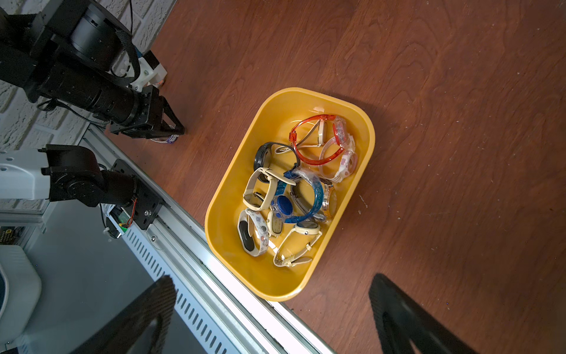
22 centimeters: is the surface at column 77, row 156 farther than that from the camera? yes
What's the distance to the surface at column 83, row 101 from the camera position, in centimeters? 27.6 centimeters.
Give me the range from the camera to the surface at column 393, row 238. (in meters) I'd say 0.254 meters.
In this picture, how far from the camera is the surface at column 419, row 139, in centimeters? Close to 26.9 centimeters.
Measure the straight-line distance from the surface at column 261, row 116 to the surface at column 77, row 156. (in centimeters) I get 31.0 centimeters.
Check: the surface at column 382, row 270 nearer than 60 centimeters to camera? yes
